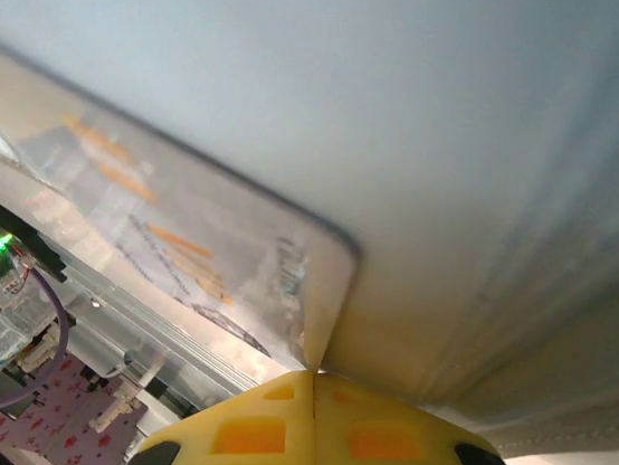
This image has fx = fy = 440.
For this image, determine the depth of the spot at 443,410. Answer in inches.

It's about 3.2 inches away.

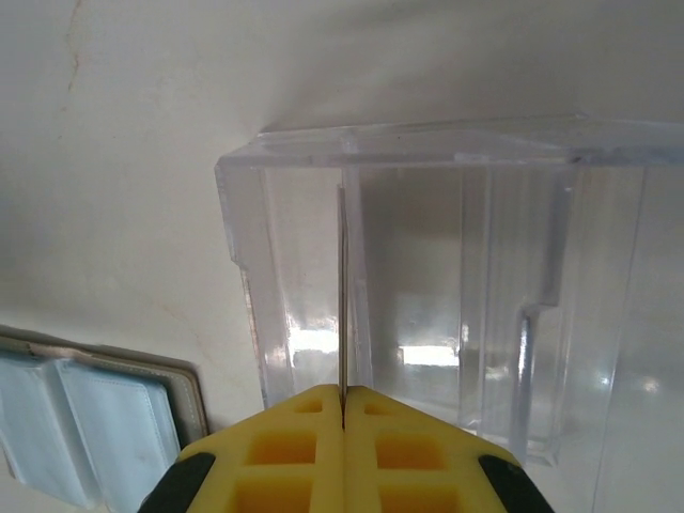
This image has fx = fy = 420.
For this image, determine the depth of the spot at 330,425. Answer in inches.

It's about 2.8 inches away.

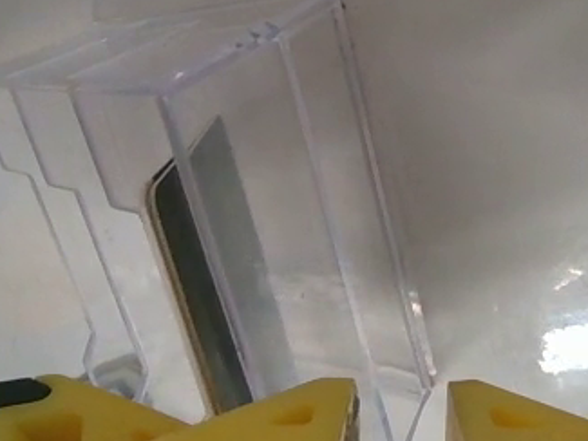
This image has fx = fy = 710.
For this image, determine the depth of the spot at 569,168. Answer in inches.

It's about 5.1 inches away.

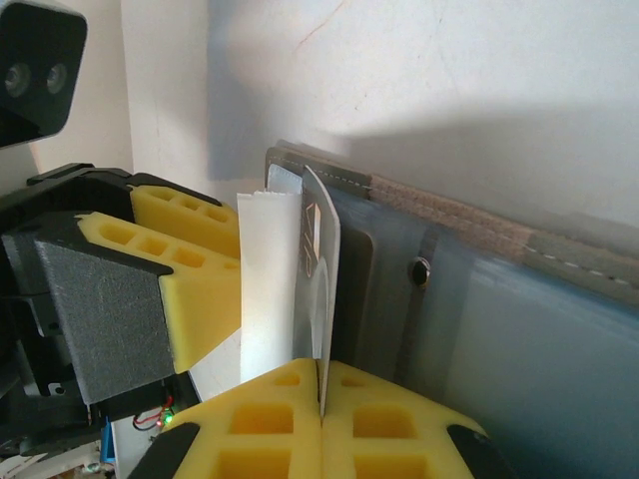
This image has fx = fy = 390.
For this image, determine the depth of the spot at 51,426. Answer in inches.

It's about 12.3 inches away.

